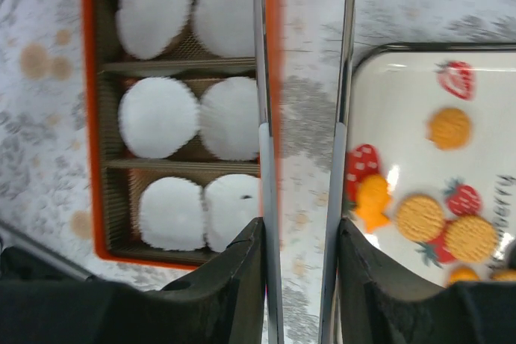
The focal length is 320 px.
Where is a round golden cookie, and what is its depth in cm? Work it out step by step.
Position in the image: (419, 218)
Endpoints: (402, 201), (436, 235)
Apparent size = sqrt((436 - 402)^2 + (235 - 201)^2) = 48 px
True size: about 4.9 cm
Depth = focal length * true size / apparent size = 320 * 4.9 / 48 = 32.7 cm
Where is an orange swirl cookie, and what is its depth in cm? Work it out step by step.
Position in the image: (449, 123)
Endpoints: (429, 129), (471, 129)
Apparent size = 471 - 429 = 42 px
True size: about 4.1 cm
Depth = focal length * true size / apparent size = 320 * 4.1 / 42 = 31.2 cm
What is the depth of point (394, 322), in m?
0.051
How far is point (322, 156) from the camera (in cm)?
35.6
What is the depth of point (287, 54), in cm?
35.1
